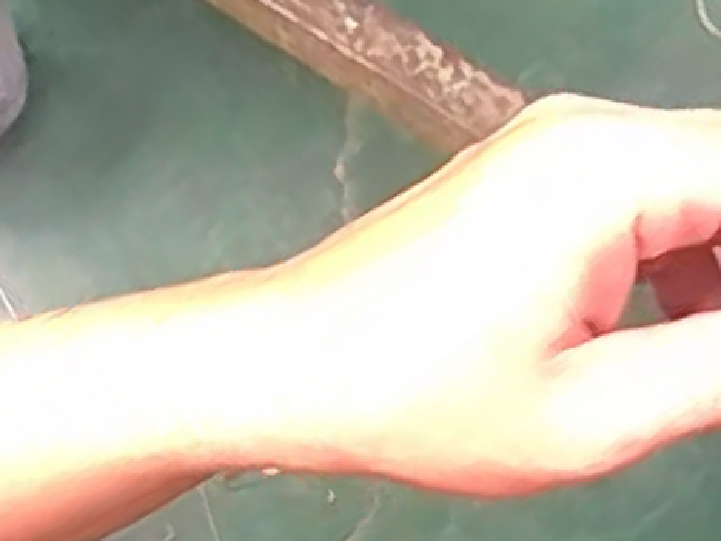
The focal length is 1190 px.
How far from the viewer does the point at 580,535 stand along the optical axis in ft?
2.027

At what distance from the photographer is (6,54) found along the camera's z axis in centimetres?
63.6

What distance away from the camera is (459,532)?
2.003 ft

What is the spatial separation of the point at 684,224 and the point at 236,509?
1.402 ft

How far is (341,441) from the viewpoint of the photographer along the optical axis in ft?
0.730

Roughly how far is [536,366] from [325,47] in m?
0.321

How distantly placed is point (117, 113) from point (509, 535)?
30.5 cm

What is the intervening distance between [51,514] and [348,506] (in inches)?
13.93

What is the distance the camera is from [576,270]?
0.678ft

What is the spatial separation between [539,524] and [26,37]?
38.3 centimetres

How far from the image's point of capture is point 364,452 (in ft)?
0.725

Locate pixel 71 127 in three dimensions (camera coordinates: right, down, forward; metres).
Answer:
(-0.163, -0.081, 0.661)

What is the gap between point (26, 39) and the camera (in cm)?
66.5

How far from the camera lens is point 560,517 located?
2.029 feet

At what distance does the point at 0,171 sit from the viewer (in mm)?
653

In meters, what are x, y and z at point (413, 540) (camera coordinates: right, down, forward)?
(0.025, 0.132, 0.605)

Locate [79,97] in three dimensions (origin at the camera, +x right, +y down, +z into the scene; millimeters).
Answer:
(-159, -98, 661)
